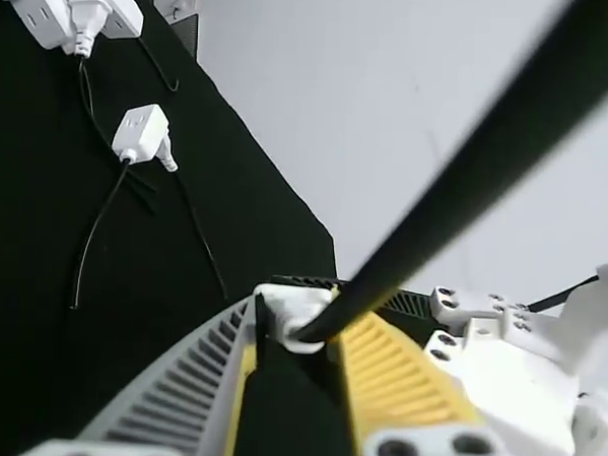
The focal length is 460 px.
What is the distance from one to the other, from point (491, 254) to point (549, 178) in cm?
15.4

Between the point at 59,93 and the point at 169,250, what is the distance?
0.14 m

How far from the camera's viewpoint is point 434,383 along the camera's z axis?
9.2 cm

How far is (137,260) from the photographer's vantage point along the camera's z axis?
0.34 meters

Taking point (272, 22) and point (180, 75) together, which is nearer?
point (180, 75)

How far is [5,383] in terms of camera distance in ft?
0.74

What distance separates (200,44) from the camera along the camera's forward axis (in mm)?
1143

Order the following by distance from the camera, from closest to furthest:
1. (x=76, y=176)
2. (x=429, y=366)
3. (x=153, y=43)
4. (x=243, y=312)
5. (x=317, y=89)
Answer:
(x=429, y=366)
(x=243, y=312)
(x=76, y=176)
(x=153, y=43)
(x=317, y=89)

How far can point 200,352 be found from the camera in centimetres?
9.8

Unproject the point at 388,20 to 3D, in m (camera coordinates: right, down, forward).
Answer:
(0.173, -0.426, 0.951)

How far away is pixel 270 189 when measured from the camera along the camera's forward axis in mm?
597

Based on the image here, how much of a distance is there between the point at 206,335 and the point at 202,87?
0.43 metres

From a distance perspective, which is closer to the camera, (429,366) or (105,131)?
(429,366)

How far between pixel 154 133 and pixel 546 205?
65.2cm

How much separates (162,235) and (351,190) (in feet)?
1.93

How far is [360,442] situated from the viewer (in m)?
0.08

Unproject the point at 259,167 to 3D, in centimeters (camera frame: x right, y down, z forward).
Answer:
(-5.6, -7.7, 57.9)

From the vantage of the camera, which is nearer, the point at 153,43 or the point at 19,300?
the point at 19,300

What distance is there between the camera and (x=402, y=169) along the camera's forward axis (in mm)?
880

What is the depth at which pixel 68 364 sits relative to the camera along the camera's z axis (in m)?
0.26

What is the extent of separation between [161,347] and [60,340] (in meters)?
0.09

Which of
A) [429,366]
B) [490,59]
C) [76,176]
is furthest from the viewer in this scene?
[490,59]

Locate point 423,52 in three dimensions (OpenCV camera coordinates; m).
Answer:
(0.234, -0.343, 0.905)
